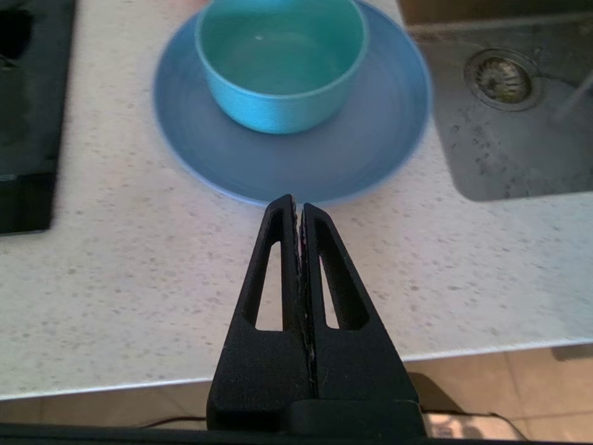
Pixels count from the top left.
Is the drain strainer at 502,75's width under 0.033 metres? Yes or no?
No.

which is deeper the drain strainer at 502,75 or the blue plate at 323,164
The drain strainer.

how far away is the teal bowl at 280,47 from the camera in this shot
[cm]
32.4 centimetres.

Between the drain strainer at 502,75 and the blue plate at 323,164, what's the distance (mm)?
185 millimetres.

